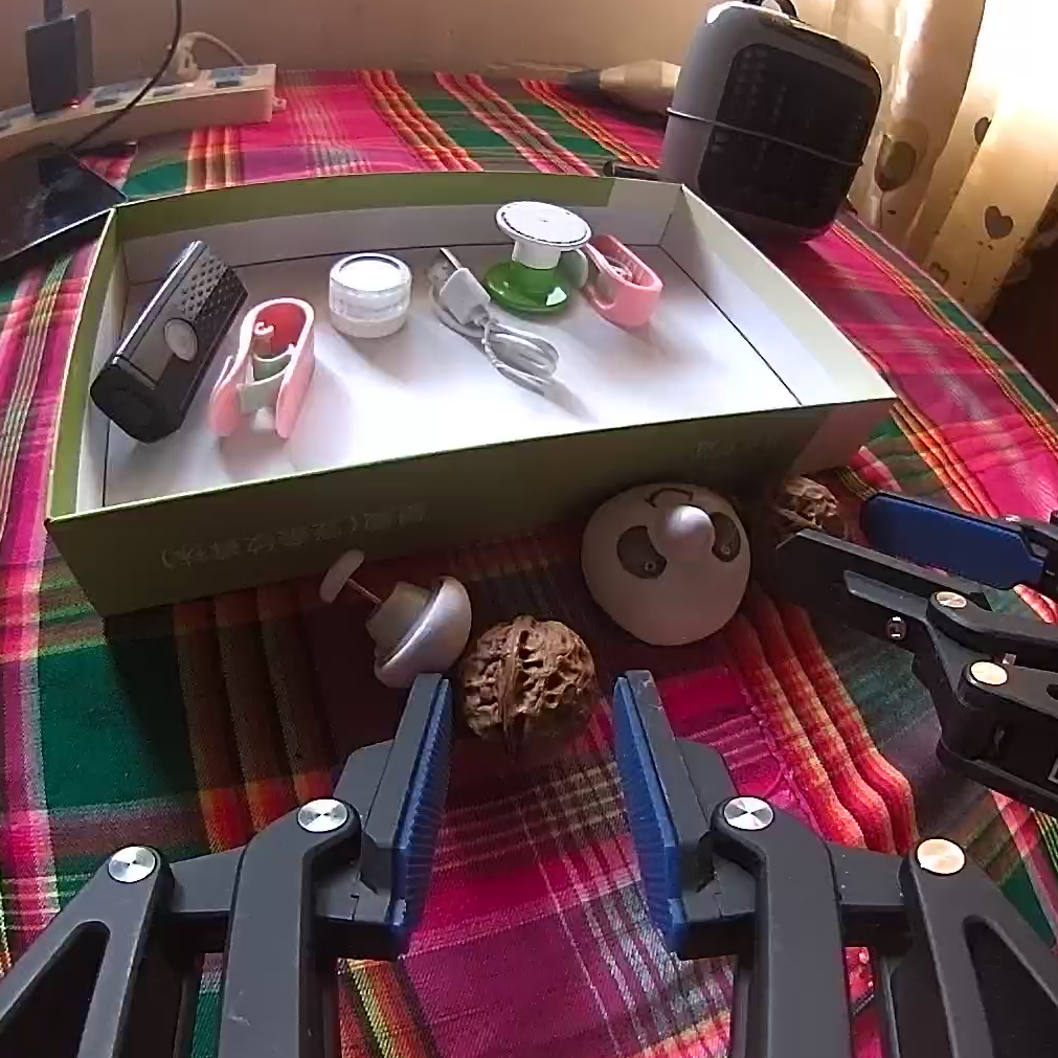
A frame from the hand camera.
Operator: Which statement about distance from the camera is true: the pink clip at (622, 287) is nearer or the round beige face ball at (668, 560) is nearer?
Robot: the round beige face ball is nearer
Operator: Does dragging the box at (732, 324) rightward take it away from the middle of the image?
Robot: yes
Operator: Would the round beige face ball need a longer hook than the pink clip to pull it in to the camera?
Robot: no
